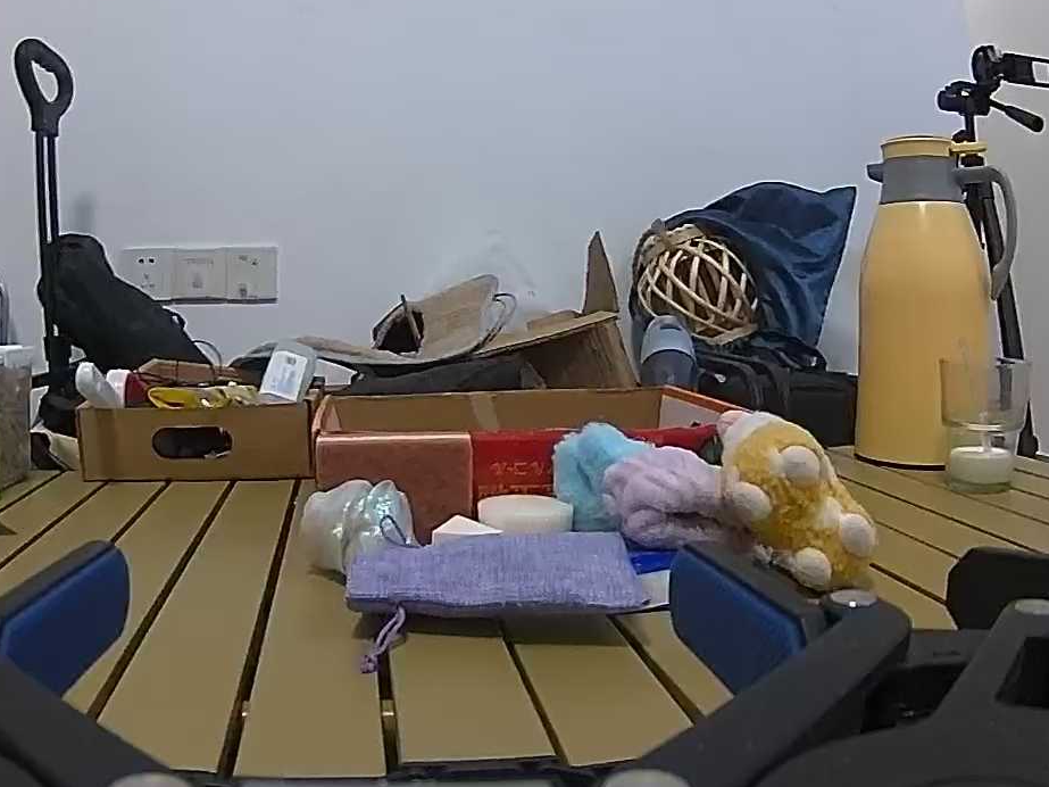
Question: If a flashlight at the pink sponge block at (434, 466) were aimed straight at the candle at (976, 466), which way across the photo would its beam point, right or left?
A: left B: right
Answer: B

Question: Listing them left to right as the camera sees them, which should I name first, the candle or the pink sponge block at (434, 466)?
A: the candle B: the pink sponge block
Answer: B

